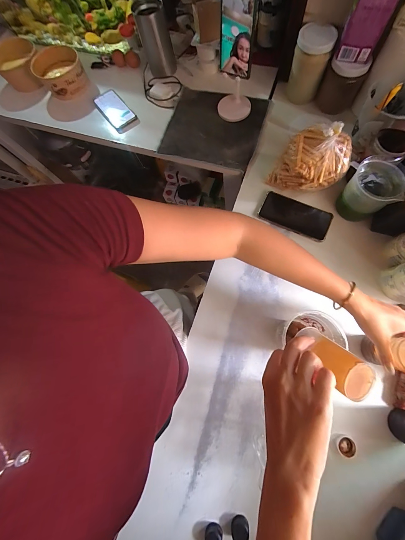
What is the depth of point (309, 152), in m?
0.46
